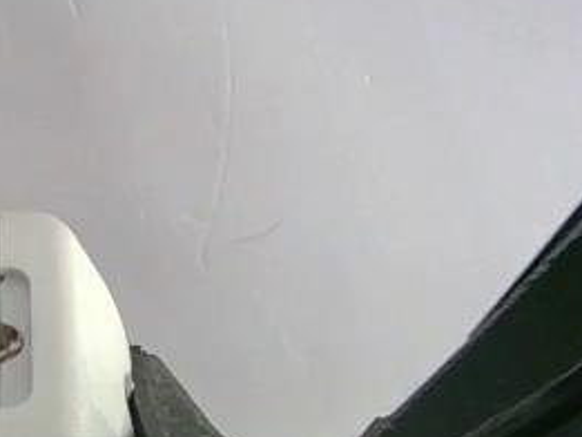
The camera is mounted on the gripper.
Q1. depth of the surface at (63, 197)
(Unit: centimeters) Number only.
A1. 80.9

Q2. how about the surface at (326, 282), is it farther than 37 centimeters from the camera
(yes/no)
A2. Yes.

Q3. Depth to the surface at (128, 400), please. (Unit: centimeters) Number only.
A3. 11.6

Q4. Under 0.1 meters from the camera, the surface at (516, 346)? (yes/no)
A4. No.

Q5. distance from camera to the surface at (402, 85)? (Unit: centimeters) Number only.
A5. 82.4

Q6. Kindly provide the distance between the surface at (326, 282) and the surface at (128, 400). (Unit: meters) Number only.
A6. 0.716

